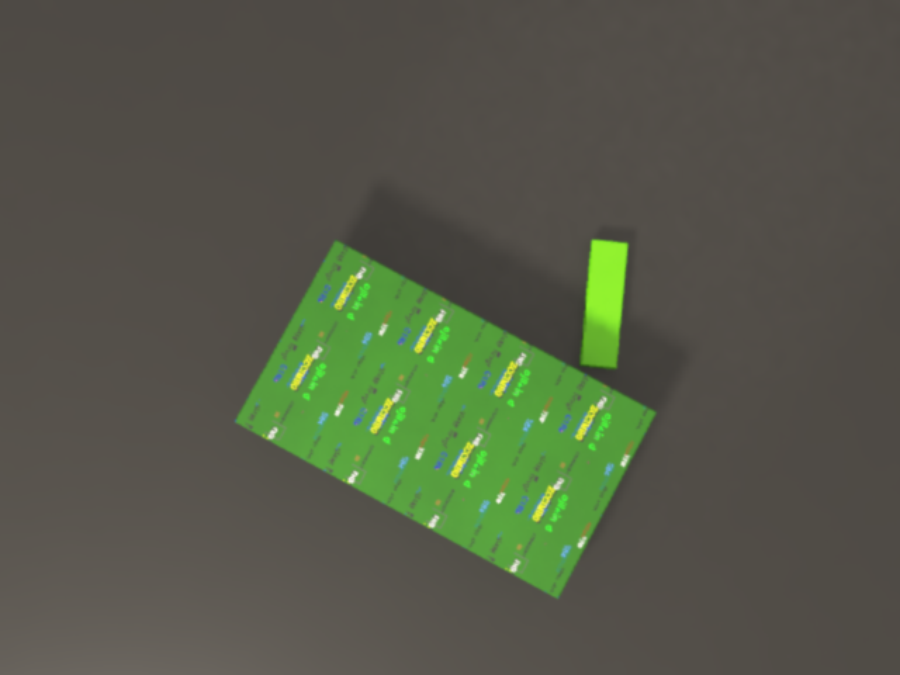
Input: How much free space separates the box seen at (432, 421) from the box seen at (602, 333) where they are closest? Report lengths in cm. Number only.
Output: 0.7
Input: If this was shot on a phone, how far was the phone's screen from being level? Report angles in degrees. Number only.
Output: 5
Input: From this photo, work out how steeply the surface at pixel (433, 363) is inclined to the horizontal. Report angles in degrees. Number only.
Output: 0
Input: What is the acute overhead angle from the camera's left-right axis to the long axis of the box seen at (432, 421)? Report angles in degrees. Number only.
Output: 28
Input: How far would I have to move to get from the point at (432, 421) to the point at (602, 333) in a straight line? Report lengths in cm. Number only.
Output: 12.9
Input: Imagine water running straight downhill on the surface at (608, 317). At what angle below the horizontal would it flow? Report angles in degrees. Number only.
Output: 0
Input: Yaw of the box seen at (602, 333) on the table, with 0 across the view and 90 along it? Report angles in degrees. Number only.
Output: 84
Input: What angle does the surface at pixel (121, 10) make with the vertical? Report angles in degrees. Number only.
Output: 90
